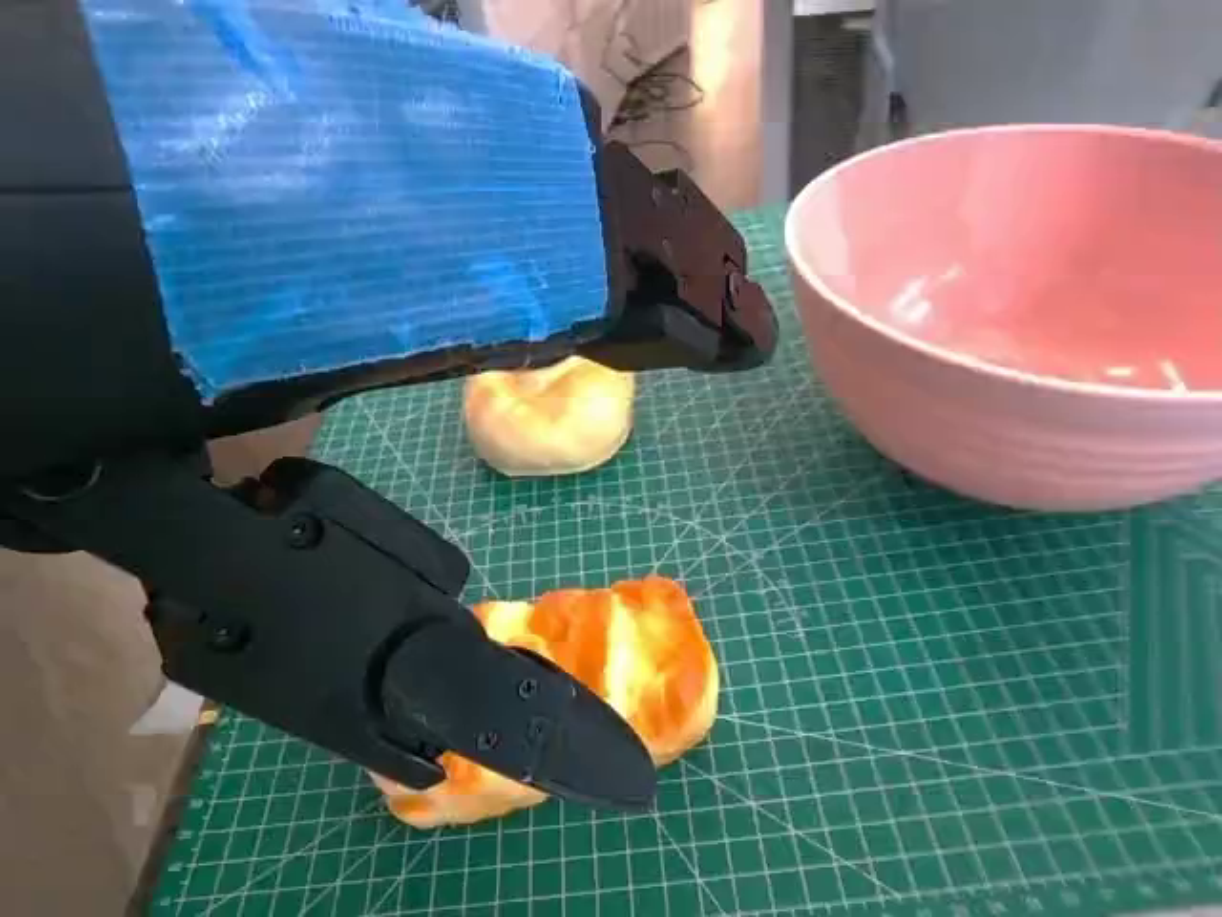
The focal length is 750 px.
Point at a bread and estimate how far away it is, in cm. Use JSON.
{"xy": [558, 419], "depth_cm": 31.4}
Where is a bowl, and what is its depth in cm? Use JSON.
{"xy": [1007, 287], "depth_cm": 34.4}
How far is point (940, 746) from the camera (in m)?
0.23
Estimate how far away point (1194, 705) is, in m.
0.23
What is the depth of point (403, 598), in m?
0.09
